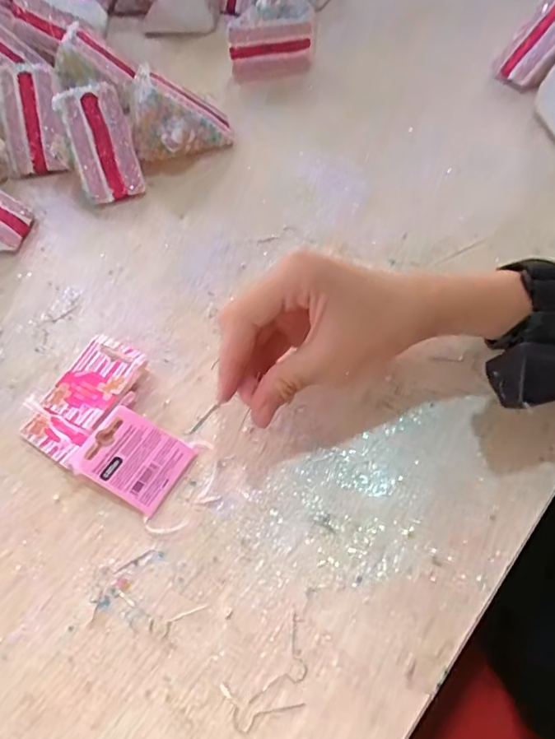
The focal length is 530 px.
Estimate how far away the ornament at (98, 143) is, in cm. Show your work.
Endpoints: (78, 86), (120, 200)
True span ≈ 9.9 cm
Span in the image = sqrt((120 - 78)^2 + (200 - 86)^2) = 121 px
Depth = focal length * true span / span in the image = 530 * 9.9 / 121 = 43.4 cm
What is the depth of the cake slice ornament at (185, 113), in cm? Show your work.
Endpoints: (132, 132), (233, 133)
True span ≈ 8.8 cm
Span in the image = sqrt((233 - 132)^2 + (133 - 132)^2) = 101 px
Depth = focal length * true span / span in the image = 530 * 8.8 / 101 = 46.2 cm
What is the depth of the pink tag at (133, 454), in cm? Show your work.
Endpoints: (91, 435), (173, 487)
True span ≈ 5.6 cm
Span in the image = sqrt((173 - 91)^2 + (487 - 435)^2) = 97 px
Depth = focal length * true span / span in the image = 530 * 5.6 / 97 = 30.6 cm
